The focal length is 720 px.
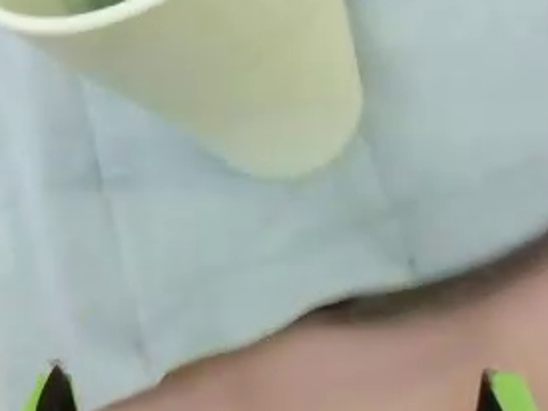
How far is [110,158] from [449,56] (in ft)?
0.472

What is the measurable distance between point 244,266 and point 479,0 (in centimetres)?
13.9

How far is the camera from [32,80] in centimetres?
32.6

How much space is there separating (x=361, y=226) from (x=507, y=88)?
7.5 centimetres

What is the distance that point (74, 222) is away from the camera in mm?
295

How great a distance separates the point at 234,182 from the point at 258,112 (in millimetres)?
83

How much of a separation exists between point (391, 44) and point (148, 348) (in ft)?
0.492

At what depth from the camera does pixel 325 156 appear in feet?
0.884

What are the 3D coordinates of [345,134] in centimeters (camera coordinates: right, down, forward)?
(2.7, -2.6, 26.6)

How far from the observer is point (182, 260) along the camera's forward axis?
277 mm

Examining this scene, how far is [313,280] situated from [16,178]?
150 mm

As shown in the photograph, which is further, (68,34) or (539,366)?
(539,366)

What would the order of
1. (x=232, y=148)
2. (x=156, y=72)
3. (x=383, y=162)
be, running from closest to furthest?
(x=156, y=72) < (x=232, y=148) < (x=383, y=162)

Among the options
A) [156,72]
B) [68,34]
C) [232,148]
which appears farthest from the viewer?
[232,148]

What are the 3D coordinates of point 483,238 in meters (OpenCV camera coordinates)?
(0.075, 0.012, 0.251)

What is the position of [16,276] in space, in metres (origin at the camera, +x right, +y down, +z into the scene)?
(-0.115, 0.032, 0.309)

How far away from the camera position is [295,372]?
0.269m

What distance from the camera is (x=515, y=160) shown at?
0.252 metres

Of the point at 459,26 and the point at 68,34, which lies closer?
the point at 68,34

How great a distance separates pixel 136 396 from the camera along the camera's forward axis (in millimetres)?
282

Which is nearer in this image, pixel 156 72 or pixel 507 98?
pixel 156 72

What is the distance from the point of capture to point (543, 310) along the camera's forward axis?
249 millimetres

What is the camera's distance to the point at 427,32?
0.274 meters
